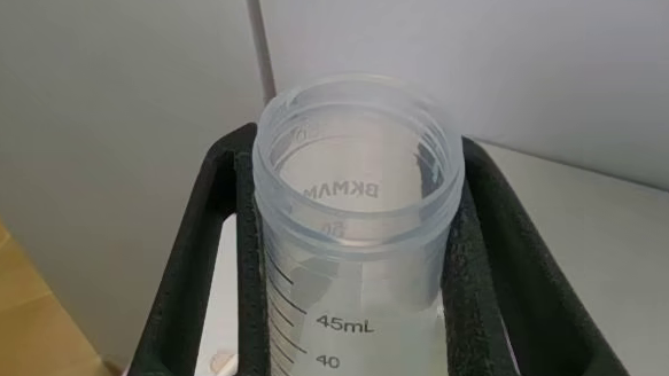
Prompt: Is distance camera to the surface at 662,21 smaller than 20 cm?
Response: No.

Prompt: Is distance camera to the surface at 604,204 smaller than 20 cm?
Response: No.

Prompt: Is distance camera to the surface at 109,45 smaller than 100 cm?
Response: Yes.

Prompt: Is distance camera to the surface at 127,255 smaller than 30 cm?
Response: No.

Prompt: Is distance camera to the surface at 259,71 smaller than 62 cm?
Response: Yes.

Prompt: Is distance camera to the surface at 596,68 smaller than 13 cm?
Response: No.

